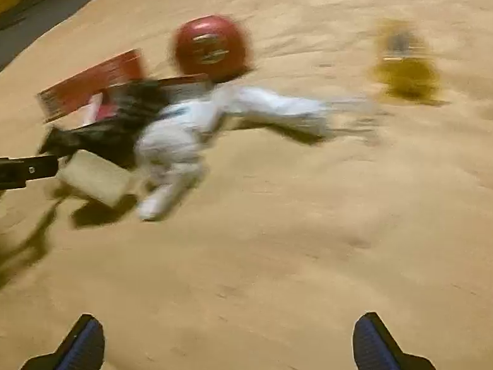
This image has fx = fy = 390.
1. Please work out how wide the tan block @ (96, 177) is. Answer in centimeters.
3 centimeters
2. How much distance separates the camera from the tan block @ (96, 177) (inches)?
11 inches
